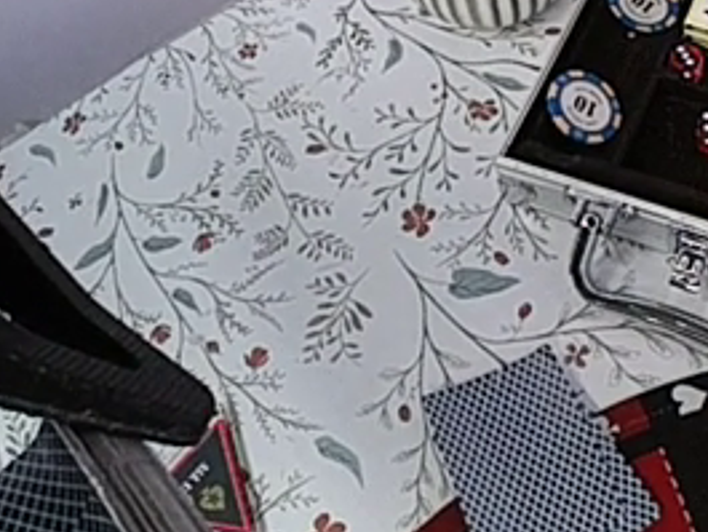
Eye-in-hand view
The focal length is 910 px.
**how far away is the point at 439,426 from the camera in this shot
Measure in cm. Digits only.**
38.6

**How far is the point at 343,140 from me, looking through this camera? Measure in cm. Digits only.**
49.5

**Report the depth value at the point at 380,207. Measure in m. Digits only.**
0.462

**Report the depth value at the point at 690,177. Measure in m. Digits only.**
0.412

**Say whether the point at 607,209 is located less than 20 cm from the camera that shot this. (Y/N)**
N

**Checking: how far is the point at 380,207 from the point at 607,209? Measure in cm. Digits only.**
12.1

